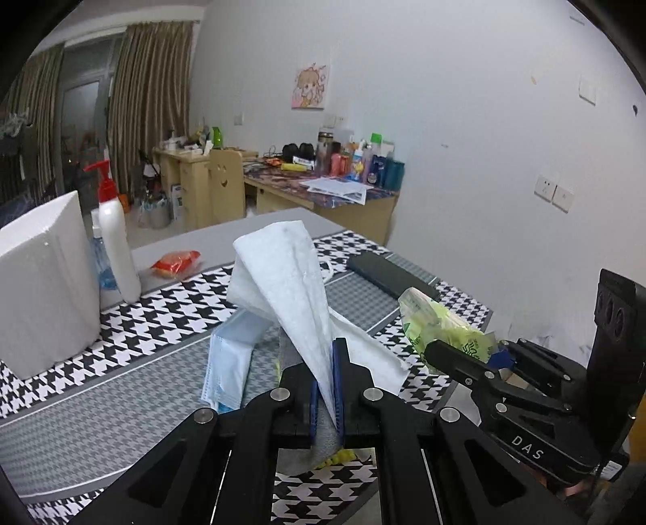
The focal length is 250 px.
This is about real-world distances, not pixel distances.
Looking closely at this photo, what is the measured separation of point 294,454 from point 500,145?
3.718 ft

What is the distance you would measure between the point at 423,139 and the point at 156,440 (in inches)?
49.10

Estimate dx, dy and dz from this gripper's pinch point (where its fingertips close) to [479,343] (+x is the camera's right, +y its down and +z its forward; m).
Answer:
(0.099, 0.006, 0.004)

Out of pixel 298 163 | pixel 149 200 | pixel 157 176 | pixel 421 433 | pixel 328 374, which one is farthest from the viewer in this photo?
pixel 157 176

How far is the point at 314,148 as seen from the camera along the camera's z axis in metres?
1.356

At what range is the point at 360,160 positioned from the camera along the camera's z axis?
3.529 ft

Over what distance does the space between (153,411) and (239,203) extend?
1001 millimetres

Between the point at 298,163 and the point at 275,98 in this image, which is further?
the point at 275,98

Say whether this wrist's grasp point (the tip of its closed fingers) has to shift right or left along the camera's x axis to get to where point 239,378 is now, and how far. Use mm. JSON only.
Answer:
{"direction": "left", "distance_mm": 80}

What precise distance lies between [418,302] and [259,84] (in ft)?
6.949

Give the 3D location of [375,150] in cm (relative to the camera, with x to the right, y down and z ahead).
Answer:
(24.3, -62.9, 106.6)

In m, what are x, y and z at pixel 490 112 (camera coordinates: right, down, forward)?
(0.677, -0.689, 0.666)

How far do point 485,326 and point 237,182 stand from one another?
1.028 metres

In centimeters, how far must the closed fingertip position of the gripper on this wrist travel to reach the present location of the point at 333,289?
24.5

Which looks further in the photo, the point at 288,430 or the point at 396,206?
the point at 396,206

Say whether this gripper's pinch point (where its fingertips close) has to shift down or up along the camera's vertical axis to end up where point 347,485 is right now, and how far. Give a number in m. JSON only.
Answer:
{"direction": "down", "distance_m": 0.132}

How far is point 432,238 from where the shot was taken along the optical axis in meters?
1.076

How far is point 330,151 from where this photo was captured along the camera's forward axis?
1114 mm

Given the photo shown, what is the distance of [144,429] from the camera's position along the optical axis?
0.151 meters

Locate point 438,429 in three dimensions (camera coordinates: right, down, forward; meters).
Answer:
(0.035, 0.045, 0.061)

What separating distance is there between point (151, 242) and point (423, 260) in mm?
2154

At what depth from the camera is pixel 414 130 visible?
3.056ft

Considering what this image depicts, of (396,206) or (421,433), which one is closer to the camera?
(421,433)

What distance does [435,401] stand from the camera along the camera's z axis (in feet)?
0.753

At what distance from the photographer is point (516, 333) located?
2.935 feet

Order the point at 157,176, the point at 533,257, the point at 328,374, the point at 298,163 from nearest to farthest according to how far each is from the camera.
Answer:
the point at 328,374 < the point at 533,257 < the point at 298,163 < the point at 157,176

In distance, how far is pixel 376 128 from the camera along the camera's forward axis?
3.460 feet
